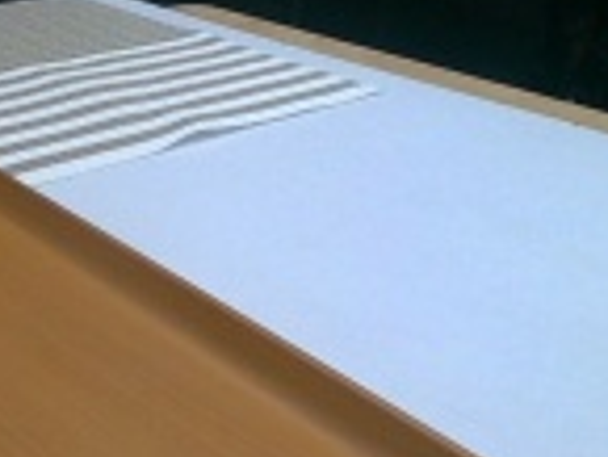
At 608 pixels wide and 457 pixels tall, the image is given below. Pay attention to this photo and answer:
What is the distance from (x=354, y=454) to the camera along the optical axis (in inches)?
8.97

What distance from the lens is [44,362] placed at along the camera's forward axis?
0.25m

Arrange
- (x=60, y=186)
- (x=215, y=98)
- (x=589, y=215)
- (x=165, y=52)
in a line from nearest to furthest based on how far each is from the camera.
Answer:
(x=60, y=186)
(x=589, y=215)
(x=215, y=98)
(x=165, y=52)

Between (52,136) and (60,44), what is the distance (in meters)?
0.16

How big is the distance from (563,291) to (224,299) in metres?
0.12

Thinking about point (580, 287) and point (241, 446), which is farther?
point (580, 287)

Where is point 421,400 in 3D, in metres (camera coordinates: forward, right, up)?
(0.261, 0.031, -0.048)

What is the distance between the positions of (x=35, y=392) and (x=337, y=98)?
1.009 ft

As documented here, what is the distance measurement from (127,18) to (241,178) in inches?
11.14

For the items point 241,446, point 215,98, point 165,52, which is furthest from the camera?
point 165,52

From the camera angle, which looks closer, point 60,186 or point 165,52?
point 60,186

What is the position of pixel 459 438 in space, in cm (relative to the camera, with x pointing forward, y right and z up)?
(24.7, 3.9, -5.5)

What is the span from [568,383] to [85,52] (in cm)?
37.1

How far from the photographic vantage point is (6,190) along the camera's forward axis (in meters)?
0.33

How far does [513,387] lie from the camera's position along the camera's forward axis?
27.2cm

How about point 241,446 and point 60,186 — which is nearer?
point 241,446

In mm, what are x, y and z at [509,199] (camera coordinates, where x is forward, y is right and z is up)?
(404, 82, 11)

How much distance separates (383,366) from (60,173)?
0.564 feet

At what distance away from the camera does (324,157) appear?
426mm

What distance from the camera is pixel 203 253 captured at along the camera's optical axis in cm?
32.6

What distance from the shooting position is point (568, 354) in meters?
0.29

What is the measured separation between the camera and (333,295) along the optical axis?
0.31 m

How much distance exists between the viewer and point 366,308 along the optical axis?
0.30 meters
